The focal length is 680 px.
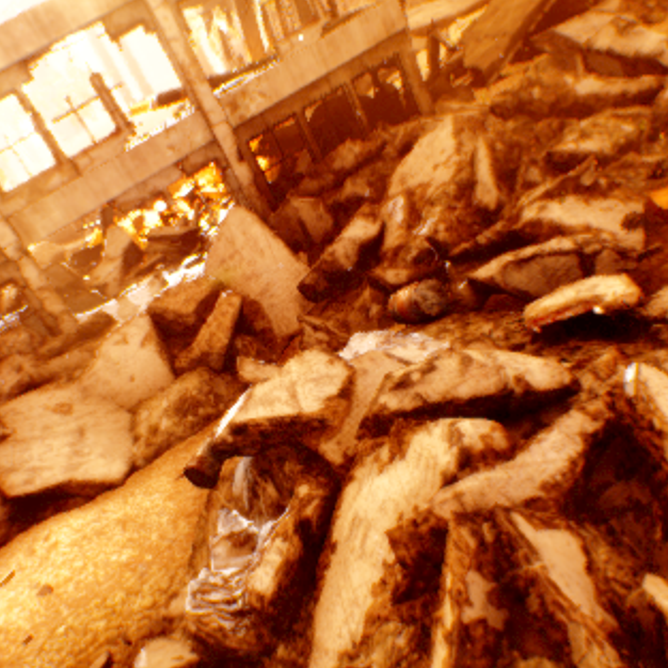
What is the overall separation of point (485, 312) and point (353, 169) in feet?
22.9

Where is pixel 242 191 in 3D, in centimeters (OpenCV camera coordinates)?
(-211, -317, 1546)

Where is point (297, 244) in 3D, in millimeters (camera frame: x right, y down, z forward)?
(-808, -1860, 14584)

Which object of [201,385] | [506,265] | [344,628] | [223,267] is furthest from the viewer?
[223,267]

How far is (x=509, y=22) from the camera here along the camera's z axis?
17.5 meters

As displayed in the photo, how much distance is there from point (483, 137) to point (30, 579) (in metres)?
10.1

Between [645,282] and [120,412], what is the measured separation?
8.86 metres

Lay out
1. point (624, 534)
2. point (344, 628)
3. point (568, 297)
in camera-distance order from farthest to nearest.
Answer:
point (568, 297), point (344, 628), point (624, 534)

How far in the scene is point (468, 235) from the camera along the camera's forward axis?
11.0m

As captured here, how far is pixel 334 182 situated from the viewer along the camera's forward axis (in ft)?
51.2

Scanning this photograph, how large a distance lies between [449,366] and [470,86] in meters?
14.3

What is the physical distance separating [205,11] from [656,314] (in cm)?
2501

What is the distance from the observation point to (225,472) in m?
9.66

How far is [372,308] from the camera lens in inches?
450

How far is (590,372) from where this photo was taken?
6.44 metres

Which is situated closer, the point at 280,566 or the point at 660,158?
the point at 280,566

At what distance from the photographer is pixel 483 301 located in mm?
9842

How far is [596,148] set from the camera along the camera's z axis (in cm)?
1080

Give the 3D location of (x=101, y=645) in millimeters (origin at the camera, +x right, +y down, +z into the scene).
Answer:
(-2908, 3896, 8159)

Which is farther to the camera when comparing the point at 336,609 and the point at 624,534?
the point at 336,609

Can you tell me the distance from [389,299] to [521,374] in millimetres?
4289

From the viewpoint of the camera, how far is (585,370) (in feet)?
21.3

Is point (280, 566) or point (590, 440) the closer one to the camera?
point (590, 440)
